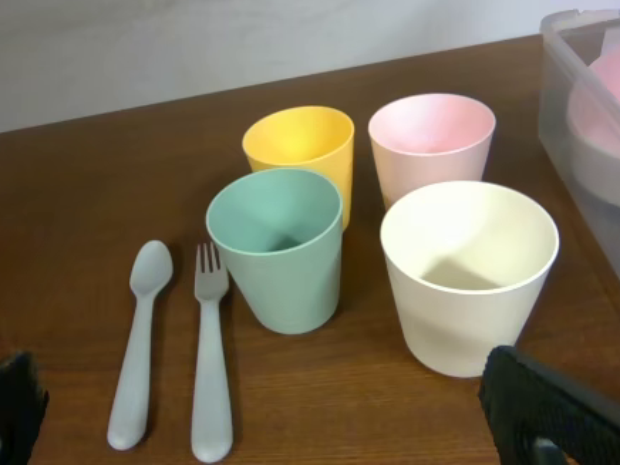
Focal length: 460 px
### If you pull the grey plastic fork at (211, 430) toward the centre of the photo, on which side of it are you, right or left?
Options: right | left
right

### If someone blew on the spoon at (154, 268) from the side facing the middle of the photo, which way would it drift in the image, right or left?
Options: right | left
left

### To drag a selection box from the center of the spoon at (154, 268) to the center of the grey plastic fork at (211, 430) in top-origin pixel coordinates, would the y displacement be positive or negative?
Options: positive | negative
positive

